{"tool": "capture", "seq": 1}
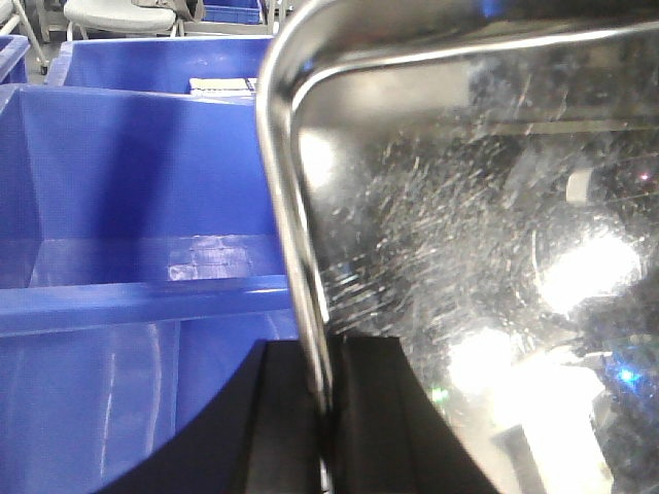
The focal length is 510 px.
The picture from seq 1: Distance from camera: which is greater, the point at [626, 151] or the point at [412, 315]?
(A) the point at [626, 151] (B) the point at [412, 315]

A

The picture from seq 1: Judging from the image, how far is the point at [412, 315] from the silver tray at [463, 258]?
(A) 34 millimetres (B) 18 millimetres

B

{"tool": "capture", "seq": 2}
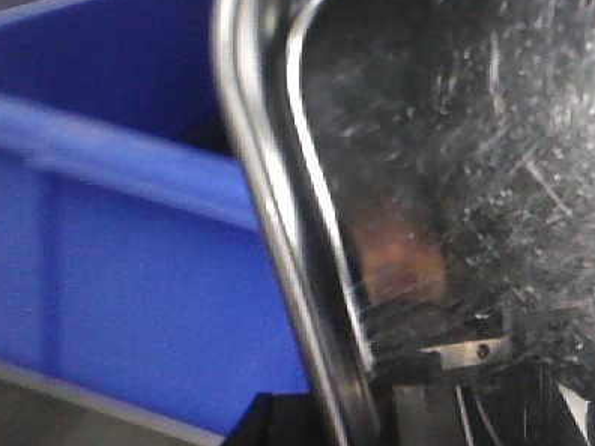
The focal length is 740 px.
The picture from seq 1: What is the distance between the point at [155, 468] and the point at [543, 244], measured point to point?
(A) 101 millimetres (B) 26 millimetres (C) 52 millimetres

A

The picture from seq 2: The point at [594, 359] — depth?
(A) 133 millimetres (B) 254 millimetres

A

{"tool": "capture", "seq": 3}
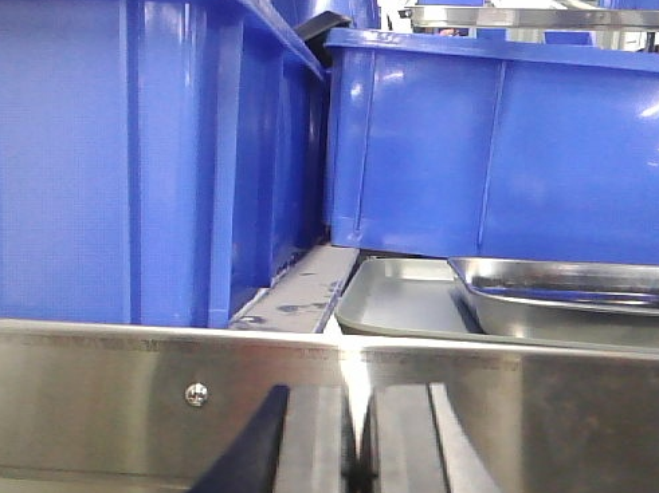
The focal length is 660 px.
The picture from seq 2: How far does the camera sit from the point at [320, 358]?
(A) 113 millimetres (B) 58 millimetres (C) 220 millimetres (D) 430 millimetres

A

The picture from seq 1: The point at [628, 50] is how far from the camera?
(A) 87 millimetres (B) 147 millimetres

B

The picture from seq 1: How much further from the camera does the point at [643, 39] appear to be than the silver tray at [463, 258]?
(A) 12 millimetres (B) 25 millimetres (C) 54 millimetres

B

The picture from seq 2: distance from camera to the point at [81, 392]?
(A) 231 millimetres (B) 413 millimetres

B

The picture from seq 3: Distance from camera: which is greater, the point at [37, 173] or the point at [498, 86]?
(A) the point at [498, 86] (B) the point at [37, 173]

A

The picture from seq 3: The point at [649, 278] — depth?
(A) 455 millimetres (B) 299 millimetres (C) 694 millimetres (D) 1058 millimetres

A

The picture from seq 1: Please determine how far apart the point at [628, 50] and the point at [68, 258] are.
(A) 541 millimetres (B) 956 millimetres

A

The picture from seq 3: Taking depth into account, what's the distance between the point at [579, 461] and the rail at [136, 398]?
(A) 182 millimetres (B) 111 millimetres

A

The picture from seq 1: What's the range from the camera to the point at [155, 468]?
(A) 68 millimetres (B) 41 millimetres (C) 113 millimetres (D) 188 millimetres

A

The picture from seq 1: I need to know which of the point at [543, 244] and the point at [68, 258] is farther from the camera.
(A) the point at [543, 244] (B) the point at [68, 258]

B

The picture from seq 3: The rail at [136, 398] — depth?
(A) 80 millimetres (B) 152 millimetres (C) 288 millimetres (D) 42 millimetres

C

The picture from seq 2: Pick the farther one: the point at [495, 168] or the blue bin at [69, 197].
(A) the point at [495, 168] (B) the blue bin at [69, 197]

B

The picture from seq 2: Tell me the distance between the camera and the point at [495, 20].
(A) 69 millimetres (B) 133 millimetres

B

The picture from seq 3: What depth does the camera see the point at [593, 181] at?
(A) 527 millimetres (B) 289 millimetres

A

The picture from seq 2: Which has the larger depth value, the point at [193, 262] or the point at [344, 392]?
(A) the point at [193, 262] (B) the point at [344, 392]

A

